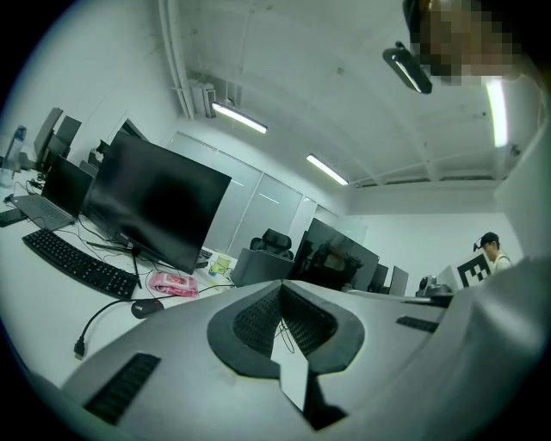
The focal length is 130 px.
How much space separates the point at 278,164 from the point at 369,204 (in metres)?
2.775

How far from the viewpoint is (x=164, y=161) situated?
0.336 meters

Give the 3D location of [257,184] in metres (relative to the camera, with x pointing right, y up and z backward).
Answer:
(-0.473, 0.779, -2.922)

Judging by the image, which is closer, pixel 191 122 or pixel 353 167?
pixel 191 122

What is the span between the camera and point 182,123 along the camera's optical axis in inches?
89.38

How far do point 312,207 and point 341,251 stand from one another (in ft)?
9.807

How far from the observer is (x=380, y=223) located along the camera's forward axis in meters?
2.767

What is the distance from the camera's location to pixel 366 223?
10.191 ft

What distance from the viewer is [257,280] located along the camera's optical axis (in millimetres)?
564

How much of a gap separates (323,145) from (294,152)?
777 mm

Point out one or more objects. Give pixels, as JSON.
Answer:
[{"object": "monitor", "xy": [154, 203]}]

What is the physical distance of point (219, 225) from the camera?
2630mm

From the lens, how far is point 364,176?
10.676 ft

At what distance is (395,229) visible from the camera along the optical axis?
237.1cm

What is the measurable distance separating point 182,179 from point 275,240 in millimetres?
1172

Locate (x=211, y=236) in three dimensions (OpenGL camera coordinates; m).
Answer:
(-1.422, -0.385, -2.564)

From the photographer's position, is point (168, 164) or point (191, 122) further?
point (191, 122)

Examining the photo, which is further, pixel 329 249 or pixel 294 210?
pixel 294 210
